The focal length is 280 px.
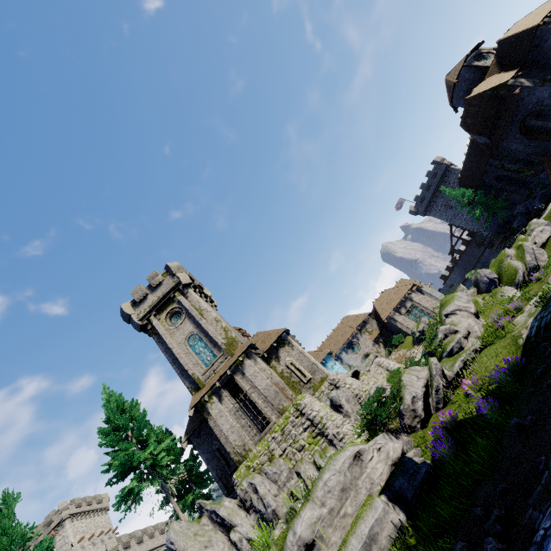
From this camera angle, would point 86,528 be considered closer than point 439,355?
No

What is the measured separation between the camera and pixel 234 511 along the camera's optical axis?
53.1 feet

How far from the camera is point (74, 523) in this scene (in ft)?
173

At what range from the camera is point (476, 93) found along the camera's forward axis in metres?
27.5

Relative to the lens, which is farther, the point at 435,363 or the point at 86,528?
the point at 86,528

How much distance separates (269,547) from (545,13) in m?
41.4

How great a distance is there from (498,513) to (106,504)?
83096mm

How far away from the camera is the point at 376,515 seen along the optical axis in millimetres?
7117

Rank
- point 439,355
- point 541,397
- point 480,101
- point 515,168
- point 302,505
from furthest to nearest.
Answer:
point 515,168
point 480,101
point 439,355
point 302,505
point 541,397

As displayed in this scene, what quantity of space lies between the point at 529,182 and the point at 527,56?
46.3ft

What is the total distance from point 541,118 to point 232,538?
1953 inches

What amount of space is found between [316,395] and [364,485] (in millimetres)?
14249

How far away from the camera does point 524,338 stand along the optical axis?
34.2 ft

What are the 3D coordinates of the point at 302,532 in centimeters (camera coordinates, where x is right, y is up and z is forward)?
(72, -689, 740)

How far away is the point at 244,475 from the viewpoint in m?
17.8

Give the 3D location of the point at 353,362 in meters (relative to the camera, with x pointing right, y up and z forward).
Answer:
(11.21, -12.54, 39.85)

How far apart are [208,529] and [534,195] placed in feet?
127

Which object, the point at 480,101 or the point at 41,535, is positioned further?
the point at 41,535

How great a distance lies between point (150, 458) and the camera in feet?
66.0

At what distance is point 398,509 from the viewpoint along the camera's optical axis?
7461mm

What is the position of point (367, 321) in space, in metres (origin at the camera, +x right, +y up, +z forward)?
(13.99, -7.10, 42.27)

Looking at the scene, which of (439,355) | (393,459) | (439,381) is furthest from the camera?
(439,355)

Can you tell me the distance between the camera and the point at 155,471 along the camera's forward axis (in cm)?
2069
